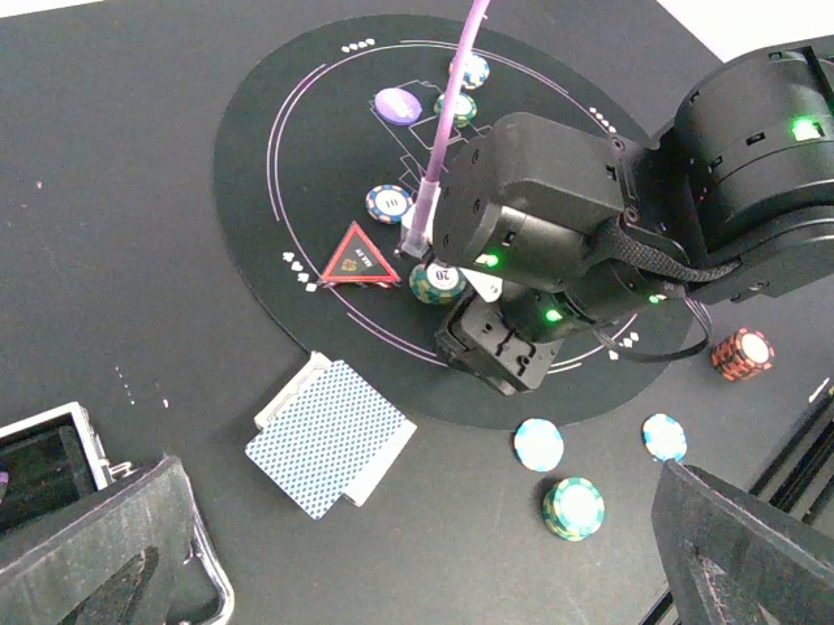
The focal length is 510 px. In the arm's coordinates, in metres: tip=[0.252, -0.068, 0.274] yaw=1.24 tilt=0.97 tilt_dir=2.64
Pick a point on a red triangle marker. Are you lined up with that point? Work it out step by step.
Red triangle marker: pixel (357, 261)
Spot straight below the gripper: (323, 562)
Error right in the image ≈ 0.006 m
Error up in the image ≈ 0.220 m
Image right, in the arm's axes = (cos(yaw), sin(yaw)) = (cos(1.24), sin(1.24)) = (0.325, 0.946)
Image up, in the arm's axes = (-sin(yaw), cos(yaw)) = (-0.946, 0.325)
Move = error right × image right + error up × image up = 0.006 × (0.325, 0.946) + 0.220 × (-0.946, 0.325) = (-0.206, 0.077) m
Goal = tip + move = (0.252, -0.068) + (-0.206, 0.077) = (0.046, 0.009) m
Length of the move = √((-0.206)² + 0.077²) = 0.220 m
Lined up (within 0.02 m)? 0.220 ≥ 0.02, so no
